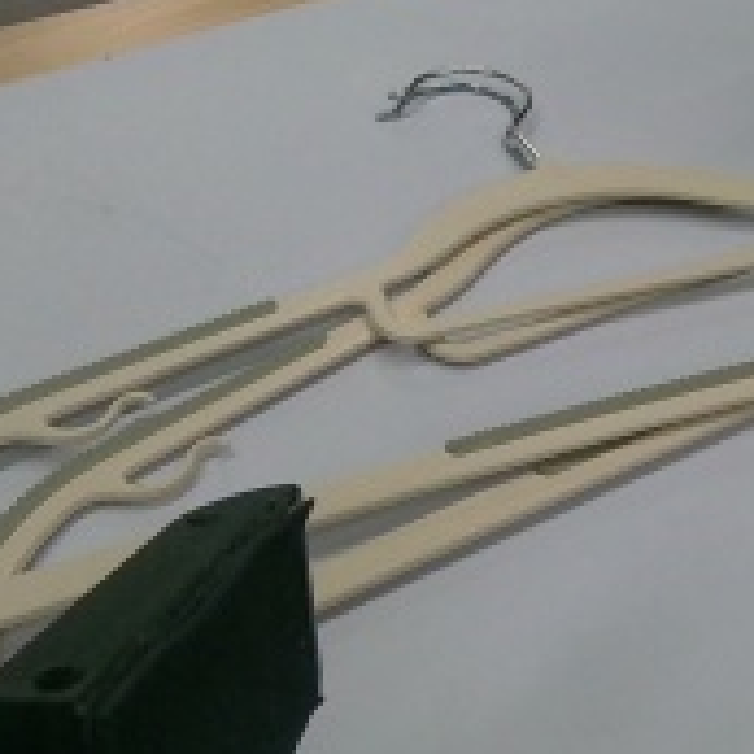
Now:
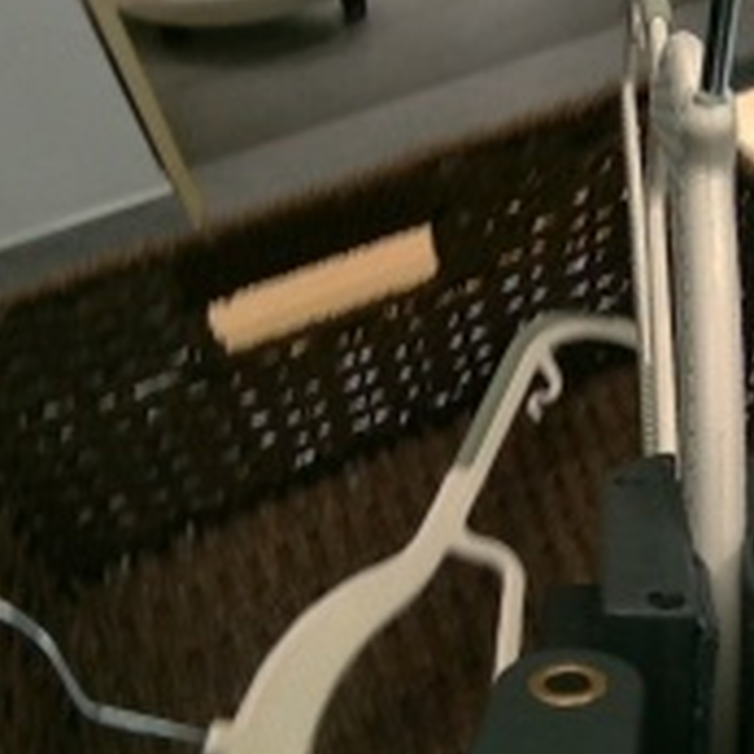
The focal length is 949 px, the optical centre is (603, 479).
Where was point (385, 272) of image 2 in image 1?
out of view
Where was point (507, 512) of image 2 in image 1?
out of view
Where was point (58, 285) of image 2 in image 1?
out of view
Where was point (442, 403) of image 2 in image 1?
out of view
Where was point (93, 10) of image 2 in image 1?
out of view
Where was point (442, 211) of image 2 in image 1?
out of view
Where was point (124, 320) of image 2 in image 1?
out of view
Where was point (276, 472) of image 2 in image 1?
out of view
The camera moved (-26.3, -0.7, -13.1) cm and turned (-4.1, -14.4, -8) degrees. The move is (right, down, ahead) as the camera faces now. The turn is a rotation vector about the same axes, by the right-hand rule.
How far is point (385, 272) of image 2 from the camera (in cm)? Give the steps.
Match in image 1: out of view, so can't triangulate
Depth ≈ 45.8 cm
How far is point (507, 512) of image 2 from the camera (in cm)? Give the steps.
Match in image 1: out of view, so can't triangulate
Depth ≈ 35.4 cm
